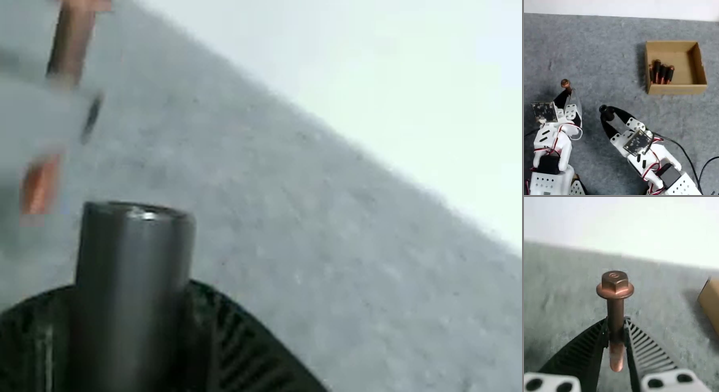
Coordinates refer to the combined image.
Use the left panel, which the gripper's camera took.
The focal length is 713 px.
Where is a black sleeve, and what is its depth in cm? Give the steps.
Location: (123, 306)
Endpoints: (68, 315), (181, 328)
Size in the image = sqrt((181 - 68)^2 + (328 - 315)^2) = 114 px
Actual size ≈ 1.9 cm
Depth = focal length * actual size / size in the image = 713 * 1.9 / 114 = 11.9 cm
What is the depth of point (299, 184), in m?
0.441
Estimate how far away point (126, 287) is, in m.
0.116
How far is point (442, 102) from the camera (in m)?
0.471
